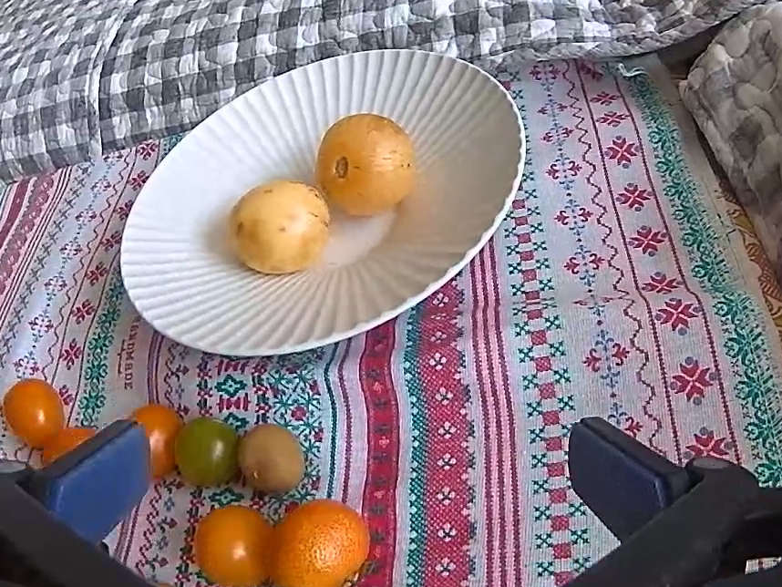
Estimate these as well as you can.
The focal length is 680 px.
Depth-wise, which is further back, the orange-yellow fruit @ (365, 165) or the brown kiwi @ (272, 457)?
The orange-yellow fruit, by depth.
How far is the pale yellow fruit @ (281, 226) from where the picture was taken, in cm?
31.9 cm or so.
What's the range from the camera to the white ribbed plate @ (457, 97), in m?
Somewhere near 0.351 m.
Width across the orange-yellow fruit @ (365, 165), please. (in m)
My estimate is 0.051 m.
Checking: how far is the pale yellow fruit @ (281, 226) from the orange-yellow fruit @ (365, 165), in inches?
approx 2.0 in
